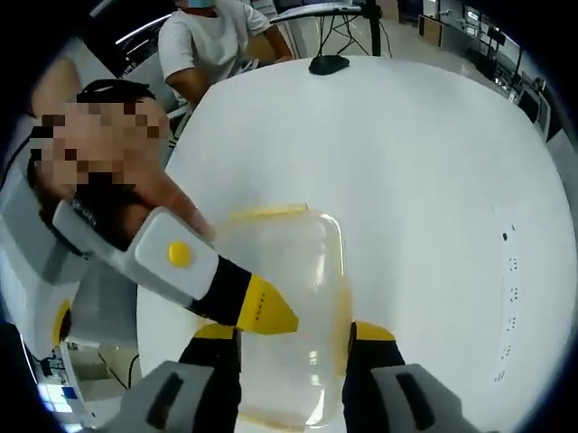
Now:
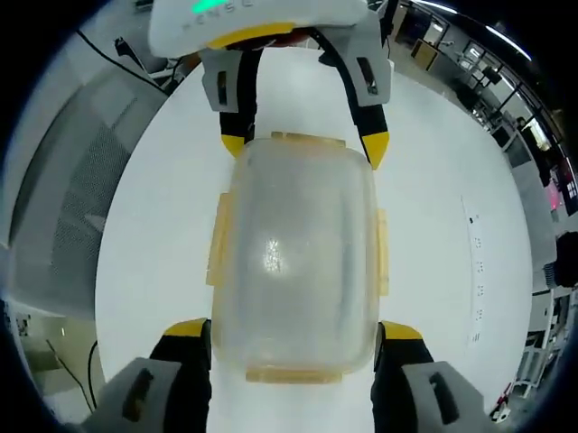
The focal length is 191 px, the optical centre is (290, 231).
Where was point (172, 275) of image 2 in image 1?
[188, 320]
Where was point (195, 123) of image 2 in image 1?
[195, 179]
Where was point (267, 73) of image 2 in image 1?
[257, 106]
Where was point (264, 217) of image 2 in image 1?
hidden
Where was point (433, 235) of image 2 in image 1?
[447, 272]
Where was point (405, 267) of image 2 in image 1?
[403, 317]
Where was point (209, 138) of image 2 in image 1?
[207, 195]
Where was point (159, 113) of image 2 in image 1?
[168, 169]
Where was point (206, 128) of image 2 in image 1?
[204, 184]
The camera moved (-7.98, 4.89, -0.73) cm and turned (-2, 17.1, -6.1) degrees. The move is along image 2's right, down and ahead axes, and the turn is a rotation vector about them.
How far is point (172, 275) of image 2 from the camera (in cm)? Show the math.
In image 1: (188, 320)
Lens distortion: too large to triangulate
Depth ~ 17.2 cm
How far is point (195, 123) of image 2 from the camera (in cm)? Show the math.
In image 1: (195, 179)
Lens distortion: too large to triangulate
Depth ~ 23.1 cm
